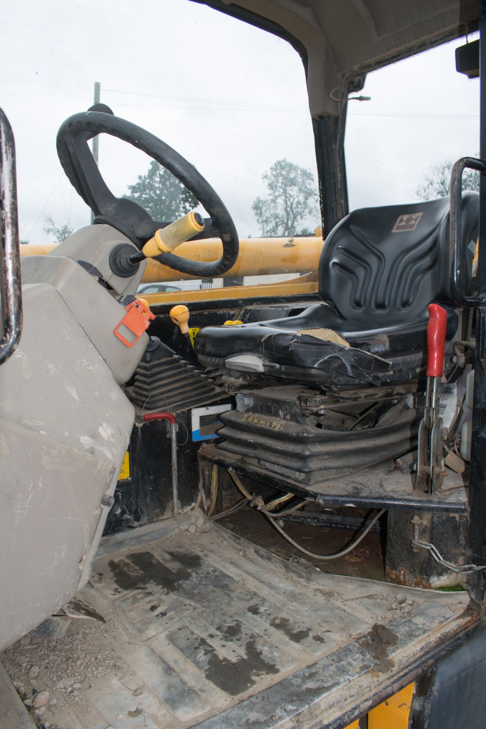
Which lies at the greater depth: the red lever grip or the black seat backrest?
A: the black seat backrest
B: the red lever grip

A

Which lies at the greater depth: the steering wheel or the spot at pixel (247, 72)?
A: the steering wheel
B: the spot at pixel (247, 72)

B

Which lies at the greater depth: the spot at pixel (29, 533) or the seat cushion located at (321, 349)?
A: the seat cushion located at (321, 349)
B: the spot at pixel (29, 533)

A

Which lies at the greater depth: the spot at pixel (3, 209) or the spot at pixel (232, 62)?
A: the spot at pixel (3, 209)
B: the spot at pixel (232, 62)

B

